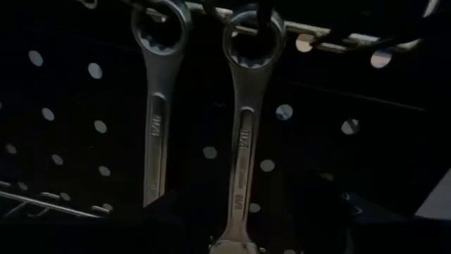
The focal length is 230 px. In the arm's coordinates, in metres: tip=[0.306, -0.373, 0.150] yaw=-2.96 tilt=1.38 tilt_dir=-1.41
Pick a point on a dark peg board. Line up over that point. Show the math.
Dark peg board: pixel (382, 152)
Spot straight below the gripper: (248, 166)
Error right in the picture ≈ 0.068 m
Error up in the picture ≈ 0.008 m
Picture right, in the arm's axes = (cos(yaw), sin(yaw)) = (cos(-2.96), sin(-2.96)) = (-0.984, -0.181)
Picture up, in the arm's axes = (-sin(yaw), cos(yaw)) = (0.181, -0.984)
Move = error right × picture right + error up × picture up = 0.068 × (-0.984, -0.181) + 0.008 × (0.181, -0.984) = (-0.065, -0.020) m
New position = tip + move = (0.306, -0.373) + (-0.065, -0.020) = (0.241, -0.393) m
Distance to move = √((-0.065)² + (-0.020)²) = 0.068 m
Already lined up (within 0.02 m)? 0.068 ≥ 0.02, so no
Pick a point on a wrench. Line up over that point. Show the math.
Wrench: pixel (163, 56)
Spot straight below the gripper: (248, 166)
Error right in the picture ≈ -0.042 m
Error up in the picture ≈ 0.011 m
Picture right, in the arm's axes = (cos(yaw), sin(yaw)) = (cos(-2.96), sin(-2.96)) = (-0.984, -0.181)
Picture up, in the arm's axes = (-sin(yaw), cos(yaw)) = (0.181, -0.984)
Move = error right × picture right + error up × picture up = -0.042 × (-0.984, -0.181) + 0.011 × (0.181, -0.984) = (0.043, -0.003) m
New position = tip + move = (0.306, -0.373) + (0.043, -0.003) = (0.349, -0.376) m
Distance to move = √(0.043² + (-0.003)²) = 0.043 m
Already lined up (within 0.02 m)? 0.043 ≥ 0.02, so no
